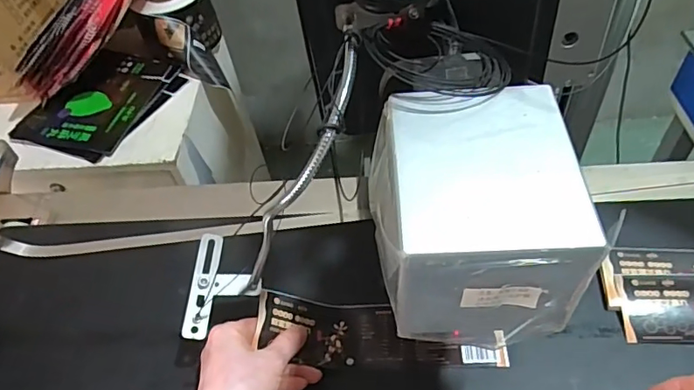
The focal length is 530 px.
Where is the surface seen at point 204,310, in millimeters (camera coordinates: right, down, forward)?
(-124, 101, 458)

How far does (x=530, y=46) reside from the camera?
38.5cm

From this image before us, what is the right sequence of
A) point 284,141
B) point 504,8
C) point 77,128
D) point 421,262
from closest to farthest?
1. point 421,262
2. point 504,8
3. point 77,128
4. point 284,141

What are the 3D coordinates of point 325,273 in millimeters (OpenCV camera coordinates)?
(-22, 79, 528)

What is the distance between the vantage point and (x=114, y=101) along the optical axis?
924 mm

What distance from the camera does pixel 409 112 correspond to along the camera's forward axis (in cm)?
30.1

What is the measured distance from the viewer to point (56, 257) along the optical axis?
57.1cm

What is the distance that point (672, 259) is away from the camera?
0.502m

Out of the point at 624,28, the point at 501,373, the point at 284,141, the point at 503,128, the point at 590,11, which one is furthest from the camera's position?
the point at 284,141

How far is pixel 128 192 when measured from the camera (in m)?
0.859

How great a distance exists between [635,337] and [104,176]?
782mm

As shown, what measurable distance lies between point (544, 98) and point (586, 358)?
275mm

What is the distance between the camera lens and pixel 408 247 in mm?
251

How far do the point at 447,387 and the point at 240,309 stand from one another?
0.195 metres

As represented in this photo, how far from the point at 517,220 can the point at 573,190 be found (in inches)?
1.32

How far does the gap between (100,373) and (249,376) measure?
188 mm

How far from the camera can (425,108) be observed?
0.301 meters

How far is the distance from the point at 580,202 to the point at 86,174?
0.818 m

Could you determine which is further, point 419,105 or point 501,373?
point 501,373

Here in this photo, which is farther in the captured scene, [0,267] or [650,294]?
[0,267]

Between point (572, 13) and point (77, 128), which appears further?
point (77, 128)

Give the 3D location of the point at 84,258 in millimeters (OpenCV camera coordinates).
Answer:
(-287, 69, 574)

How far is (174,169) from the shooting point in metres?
0.857
